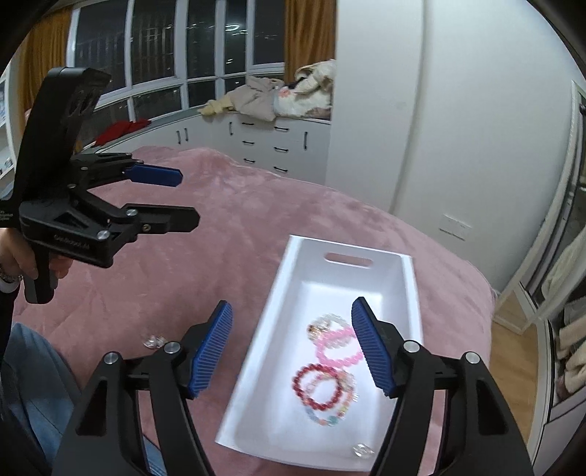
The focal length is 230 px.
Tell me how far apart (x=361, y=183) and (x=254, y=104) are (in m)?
1.046

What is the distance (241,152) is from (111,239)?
1.981m

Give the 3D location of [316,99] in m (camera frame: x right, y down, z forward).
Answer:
(0.149, -0.917, 1.214)

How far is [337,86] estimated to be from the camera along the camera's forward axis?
83.4 centimetres

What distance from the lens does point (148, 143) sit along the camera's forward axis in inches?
57.31

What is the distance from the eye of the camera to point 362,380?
0.258 metres

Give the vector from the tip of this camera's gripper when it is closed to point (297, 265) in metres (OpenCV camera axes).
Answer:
(0.006, -0.006, 0.188)

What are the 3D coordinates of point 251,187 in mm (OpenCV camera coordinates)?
(-120, -163, 636)

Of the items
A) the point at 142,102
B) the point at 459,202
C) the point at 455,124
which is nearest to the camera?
the point at 455,124

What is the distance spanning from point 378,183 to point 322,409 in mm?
1000

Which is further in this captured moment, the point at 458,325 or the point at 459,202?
the point at 459,202

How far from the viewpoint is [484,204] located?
80.2cm

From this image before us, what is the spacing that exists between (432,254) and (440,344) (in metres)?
0.232

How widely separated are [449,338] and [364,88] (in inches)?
38.15

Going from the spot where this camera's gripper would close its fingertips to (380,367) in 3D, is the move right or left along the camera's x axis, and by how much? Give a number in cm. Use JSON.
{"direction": "right", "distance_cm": 3.6}

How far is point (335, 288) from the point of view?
0.378m

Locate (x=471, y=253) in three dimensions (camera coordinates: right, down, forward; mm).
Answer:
(1004, 54, 966)

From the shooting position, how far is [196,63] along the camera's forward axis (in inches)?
73.61

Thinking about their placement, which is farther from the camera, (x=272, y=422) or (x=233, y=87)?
(x=233, y=87)

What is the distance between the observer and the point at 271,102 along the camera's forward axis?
140.5 centimetres

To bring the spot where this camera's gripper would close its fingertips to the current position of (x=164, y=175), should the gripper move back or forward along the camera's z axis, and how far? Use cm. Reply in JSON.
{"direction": "forward", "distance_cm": 5.2}

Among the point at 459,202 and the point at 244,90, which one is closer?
the point at 459,202

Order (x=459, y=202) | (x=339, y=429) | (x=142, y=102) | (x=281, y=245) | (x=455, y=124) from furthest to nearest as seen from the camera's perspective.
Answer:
(x=142, y=102) > (x=459, y=202) > (x=455, y=124) > (x=281, y=245) > (x=339, y=429)

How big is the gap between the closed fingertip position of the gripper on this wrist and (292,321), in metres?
0.210

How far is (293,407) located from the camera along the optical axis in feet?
0.756

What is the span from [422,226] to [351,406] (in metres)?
1.121

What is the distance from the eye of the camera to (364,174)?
102.4cm
